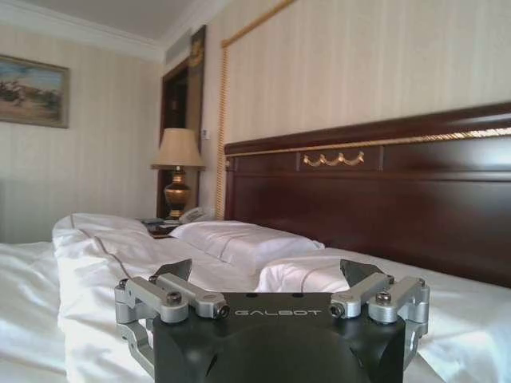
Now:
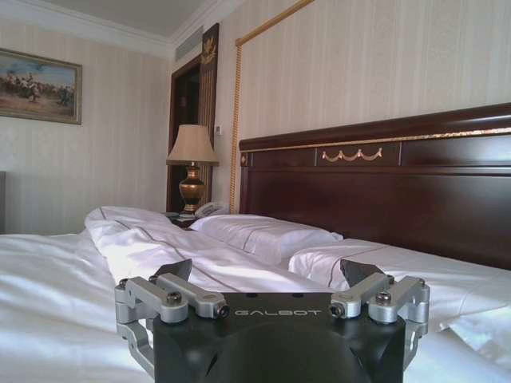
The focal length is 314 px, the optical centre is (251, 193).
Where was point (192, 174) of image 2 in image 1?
[178, 179]
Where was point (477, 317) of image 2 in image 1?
[450, 341]
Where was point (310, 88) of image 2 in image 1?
[294, 90]
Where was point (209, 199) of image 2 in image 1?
[196, 204]
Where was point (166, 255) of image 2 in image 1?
[107, 271]
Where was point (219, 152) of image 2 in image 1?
[206, 157]
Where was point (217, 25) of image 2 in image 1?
[204, 26]
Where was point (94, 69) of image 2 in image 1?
[82, 72]
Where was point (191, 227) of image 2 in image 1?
[170, 234]
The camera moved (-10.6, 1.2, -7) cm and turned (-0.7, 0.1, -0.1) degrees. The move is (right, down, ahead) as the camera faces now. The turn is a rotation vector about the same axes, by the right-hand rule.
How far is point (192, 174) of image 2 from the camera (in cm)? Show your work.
Same point in image 1: (178, 179)
Lens distortion: small
Corrected for the turn = (178, 179) rotated by (0.7, -0.1, 0.1) degrees = (177, 175)
Parallax in x = 177 - 192 = -15 px
Pixels from centre = 177 - 251 = -74 px
Depth = (focal length * move right - pixels from centre * move ahead) / parallax = (314 * (-10.6) - (-74) * (-7)) / (-15) = (-3328.4 - 518) / (-15) = -3846.4 / (-15) = 256.4 cm
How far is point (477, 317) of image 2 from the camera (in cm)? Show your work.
Same point in image 1: (450, 341)
Lens distortion: small
Corrected for the turn = (450, 341) rotated by (0.7, -0.1, 0.1) degrees = (448, 337)
Parallax in x = 448 - 477 = -29 px
Pixels from centre = 448 - 251 = 197 px
Depth = (focal length * move right - pixels from centre * move ahead) / parallax = (314 * (-10.6) - 197 * (-7)) / (-29) = (-3328.4 - (-1379)) / (-29) = -1949.4 / (-29) = 67.2 cm
